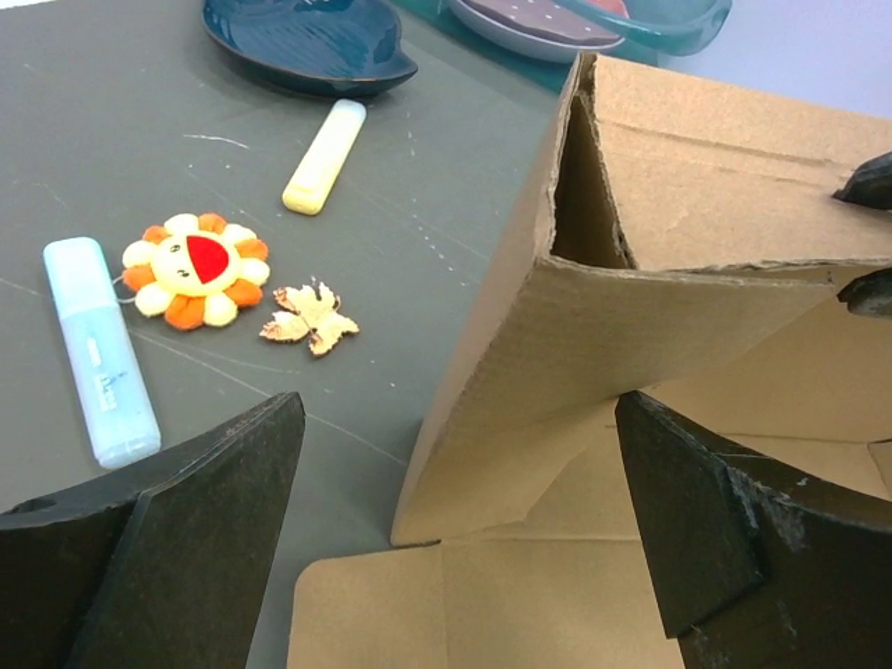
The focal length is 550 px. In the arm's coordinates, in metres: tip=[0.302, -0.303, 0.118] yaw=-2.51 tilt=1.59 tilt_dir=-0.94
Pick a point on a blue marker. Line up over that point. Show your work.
Blue marker: pixel (121, 425)
Going straight down, the gripper lands at: (416, 515)
Error right in the picture ≈ -0.118 m
Error up in the picture ≈ 0.030 m
Picture right, in the arm's axes = (cos(yaw), sin(yaw)) = (cos(-2.51), sin(-2.51)) = (-0.807, -0.590)
Picture up, in the arm's axes = (-sin(yaw), cos(yaw)) = (0.590, -0.807)
Move = error right * picture right + error up * picture up = -0.118 * (-0.807, -0.590) + 0.030 * (0.590, -0.807) = (0.113, 0.045) m
Goal = tip + move = (0.302, -0.303) + (0.113, 0.045) = (0.415, -0.258) m
Distance to move = sqrt(0.113^2 + 0.045^2) = 0.122 m
Lined up already (within 0.02 m)? 0.122 >= 0.02, so no
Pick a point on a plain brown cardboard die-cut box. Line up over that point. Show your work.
Plain brown cardboard die-cut box: pixel (679, 244)
Going straight down, the gripper lands at: (416, 515)
Error right in the picture ≈ 0.026 m
Error up in the picture ≈ -0.009 m, after correcting for the viewing angle (in raw pixels, the point is above the landing spot)
Picture right, in the arm's axes = (cos(yaw), sin(yaw)) = (cos(-2.51), sin(-2.51)) = (-0.807, -0.590)
Picture up, in the arm's axes = (-sin(yaw), cos(yaw)) = (0.590, -0.807)
Move = error right * picture right + error up * picture up = 0.026 * (-0.807, -0.590) + (-0.009) * (0.590, -0.807) = (-0.026, -0.008) m
Goal = tip + move = (0.302, -0.303) + (-0.026, -0.008) = (0.276, -0.311) m
Distance to move = sqrt((-0.026)^2 + (-0.008)^2) = 0.027 m
Lined up already (within 0.02 m)? 0.027 >= 0.02, so no
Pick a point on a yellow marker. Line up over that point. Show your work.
Yellow marker: pixel (304, 195)
Going straight down, the gripper lands at: (416, 515)
Error right in the picture ≈ -0.076 m
Error up in the picture ≈ 0.188 m
Picture right, in the arm's axes = (cos(yaw), sin(yaw)) = (cos(-2.51), sin(-2.51)) = (-0.807, -0.590)
Picture up, in the arm's axes = (-sin(yaw), cos(yaw)) = (0.590, -0.807)
Move = error right * picture right + error up * picture up = -0.076 * (-0.807, -0.590) + 0.188 * (0.590, -0.807) = (0.172, -0.107) m
Goal = tip + move = (0.302, -0.303) + (0.172, -0.107) = (0.474, -0.410) m
Distance to move = sqrt(0.172^2 + (-0.107)^2) = 0.203 m
Lined up already (within 0.02 m)? 0.203 >= 0.02, so no
